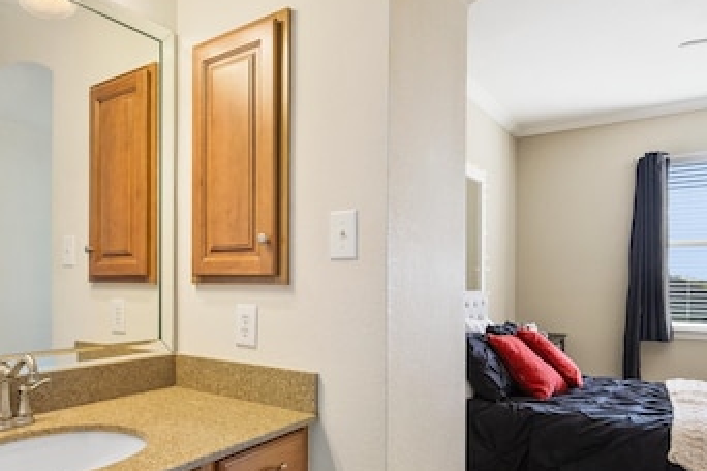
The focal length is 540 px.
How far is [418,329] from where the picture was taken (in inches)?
59.2

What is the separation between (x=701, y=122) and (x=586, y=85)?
1.19 m

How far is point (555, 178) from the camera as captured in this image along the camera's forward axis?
5487 millimetres

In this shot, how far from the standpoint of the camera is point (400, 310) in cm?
140

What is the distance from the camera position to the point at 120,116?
5.36 feet

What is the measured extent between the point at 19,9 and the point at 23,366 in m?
0.93

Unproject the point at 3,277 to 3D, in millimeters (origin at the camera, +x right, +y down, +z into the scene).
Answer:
(-935, 110, 1289)

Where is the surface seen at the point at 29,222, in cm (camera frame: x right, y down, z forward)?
(-91, -4, 138)

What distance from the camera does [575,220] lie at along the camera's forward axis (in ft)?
17.6

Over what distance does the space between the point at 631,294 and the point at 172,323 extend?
4.35m

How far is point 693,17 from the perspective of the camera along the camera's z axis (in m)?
3.46

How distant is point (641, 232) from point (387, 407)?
4322mm

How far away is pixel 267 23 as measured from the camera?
4.98 feet

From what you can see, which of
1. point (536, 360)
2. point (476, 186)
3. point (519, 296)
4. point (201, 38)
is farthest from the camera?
point (519, 296)

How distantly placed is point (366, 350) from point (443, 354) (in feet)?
1.31

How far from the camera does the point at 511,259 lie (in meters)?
5.51

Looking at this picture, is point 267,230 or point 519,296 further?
point 519,296

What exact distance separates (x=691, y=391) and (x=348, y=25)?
2.99m

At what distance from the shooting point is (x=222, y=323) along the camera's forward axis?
1580 mm

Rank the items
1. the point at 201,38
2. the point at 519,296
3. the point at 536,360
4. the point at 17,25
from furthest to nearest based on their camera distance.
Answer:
the point at 519,296, the point at 536,360, the point at 201,38, the point at 17,25

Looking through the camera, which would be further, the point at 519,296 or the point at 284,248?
the point at 519,296

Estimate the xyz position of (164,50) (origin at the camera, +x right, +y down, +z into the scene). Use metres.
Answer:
(-0.62, -0.60, 1.72)

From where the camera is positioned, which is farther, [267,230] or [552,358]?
[552,358]
